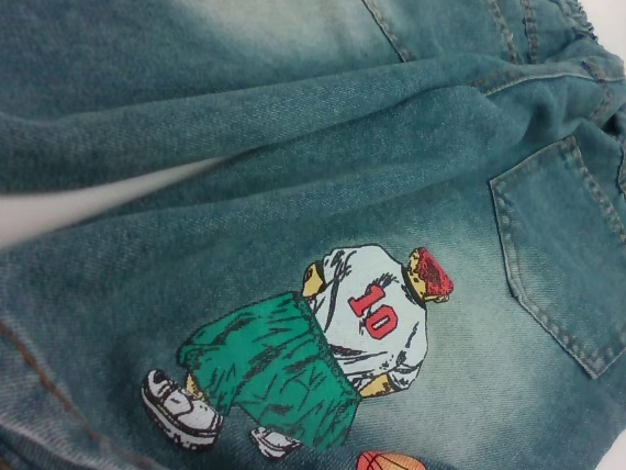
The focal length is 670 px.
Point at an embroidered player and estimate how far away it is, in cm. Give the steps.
Position in the image: (297, 357)
Endpoints: (271, 298), (348, 430)
Size in the image = sqrt((348 - 271)^2 + (430 - 298)^2) = 153 px
Physical size: about 5.2 cm
Depth = focal length * physical size / size in the image = 670 * 5.2 / 153 = 22.8 cm
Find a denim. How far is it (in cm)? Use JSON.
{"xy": [465, 125], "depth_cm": 29.6}
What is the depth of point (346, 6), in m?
0.326
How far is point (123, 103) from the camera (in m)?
0.223
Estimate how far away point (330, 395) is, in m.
0.228
